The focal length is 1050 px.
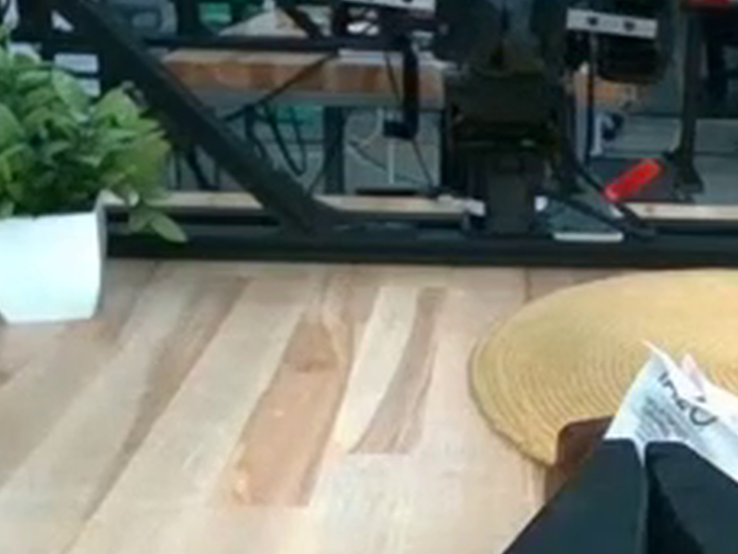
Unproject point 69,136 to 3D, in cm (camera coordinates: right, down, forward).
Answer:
(-15.1, -7.2, 58.6)

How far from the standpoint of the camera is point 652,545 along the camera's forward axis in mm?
83

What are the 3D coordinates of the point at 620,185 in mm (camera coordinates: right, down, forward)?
(190, -70, 773)

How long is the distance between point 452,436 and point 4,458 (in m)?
0.195

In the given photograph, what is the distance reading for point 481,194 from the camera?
29.60 inches

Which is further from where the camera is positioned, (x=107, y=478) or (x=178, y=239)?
(x=178, y=239)

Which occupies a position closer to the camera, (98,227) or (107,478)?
(107,478)

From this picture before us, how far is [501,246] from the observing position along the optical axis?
2.370ft

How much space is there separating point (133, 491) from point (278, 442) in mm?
68

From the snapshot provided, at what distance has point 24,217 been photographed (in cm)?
59.5

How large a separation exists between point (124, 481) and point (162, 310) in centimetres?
20.5

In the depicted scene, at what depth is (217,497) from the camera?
1.463 feet

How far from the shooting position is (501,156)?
0.730m

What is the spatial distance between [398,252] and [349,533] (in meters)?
0.335

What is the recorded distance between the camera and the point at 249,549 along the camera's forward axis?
0.410 metres

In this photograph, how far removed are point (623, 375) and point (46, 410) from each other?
286 mm

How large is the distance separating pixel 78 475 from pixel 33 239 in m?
0.175

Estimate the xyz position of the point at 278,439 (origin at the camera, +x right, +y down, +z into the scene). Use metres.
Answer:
(-0.039, 0.075, 0.494)

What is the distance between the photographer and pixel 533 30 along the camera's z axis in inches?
21.43

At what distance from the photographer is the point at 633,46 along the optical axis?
0.576 metres
